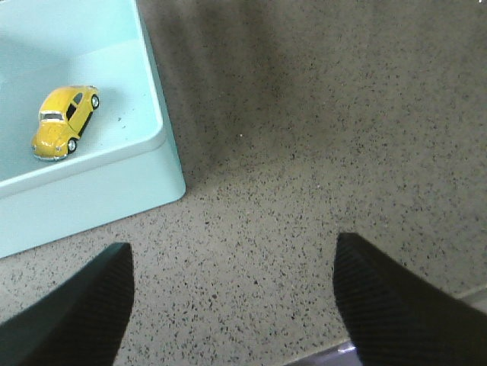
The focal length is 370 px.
How far back from the lens is the beetle? (in centimetres) Just the number.
=> 41.5
Length of the beetle? (in centimetres) Just the number.
=> 9.4
